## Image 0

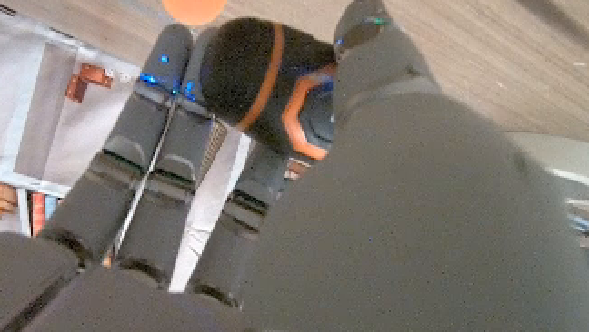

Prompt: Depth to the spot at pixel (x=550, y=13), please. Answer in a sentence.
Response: The range from the camera to the spot at pixel (x=550, y=13) is 21 cm.

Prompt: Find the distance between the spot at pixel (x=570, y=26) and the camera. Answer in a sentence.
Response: The spot at pixel (x=570, y=26) has a depth from the camera of 21 cm.

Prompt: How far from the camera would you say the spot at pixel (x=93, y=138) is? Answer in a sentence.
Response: The range from the camera to the spot at pixel (x=93, y=138) is 58 cm.

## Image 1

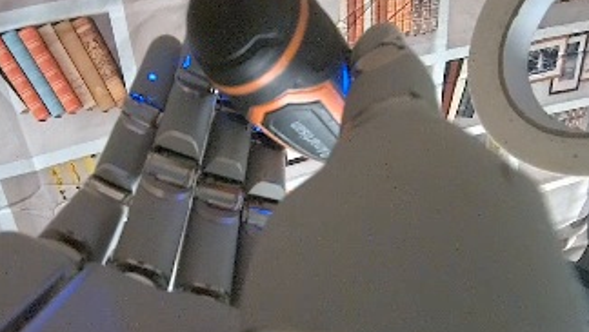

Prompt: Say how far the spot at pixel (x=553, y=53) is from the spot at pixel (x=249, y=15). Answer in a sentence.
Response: As the crow flies, the spot at pixel (x=553, y=53) to the spot at pixel (x=249, y=15) is 92 cm.

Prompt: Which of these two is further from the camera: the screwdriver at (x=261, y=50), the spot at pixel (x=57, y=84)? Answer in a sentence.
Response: From the camera's viewpoint, the farther of the screwdriver at (x=261, y=50) and the spot at pixel (x=57, y=84) is the spot at pixel (x=57, y=84).

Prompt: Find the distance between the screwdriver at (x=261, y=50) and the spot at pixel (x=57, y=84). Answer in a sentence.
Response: The distance separating the screwdriver at (x=261, y=50) and the spot at pixel (x=57, y=84) is roughly 46 cm.

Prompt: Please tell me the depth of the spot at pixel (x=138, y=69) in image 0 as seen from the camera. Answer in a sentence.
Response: The distance from the camera to the spot at pixel (x=138, y=69) in image 0 is 60 cm.

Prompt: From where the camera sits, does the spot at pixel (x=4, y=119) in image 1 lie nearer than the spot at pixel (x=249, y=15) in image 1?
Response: No.

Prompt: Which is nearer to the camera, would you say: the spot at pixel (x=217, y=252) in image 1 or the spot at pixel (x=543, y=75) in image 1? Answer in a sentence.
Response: Measured from the camera, the closer of the spot at pixel (x=217, y=252) in image 1 and the spot at pixel (x=543, y=75) in image 1 is the spot at pixel (x=217, y=252) in image 1.

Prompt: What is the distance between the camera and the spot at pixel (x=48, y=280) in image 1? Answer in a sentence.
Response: The spot at pixel (x=48, y=280) in image 1 appears at a camera distance of 6 cm.

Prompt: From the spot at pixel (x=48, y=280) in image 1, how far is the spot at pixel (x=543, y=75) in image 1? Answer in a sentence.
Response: As the crow flies, the spot at pixel (x=48, y=280) in image 1 to the spot at pixel (x=543, y=75) in image 1 is 98 cm.

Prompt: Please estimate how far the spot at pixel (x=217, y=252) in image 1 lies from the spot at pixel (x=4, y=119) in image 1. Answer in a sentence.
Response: The vector from the spot at pixel (x=217, y=252) in image 1 to the spot at pixel (x=4, y=119) in image 1 has a length of 47 cm.

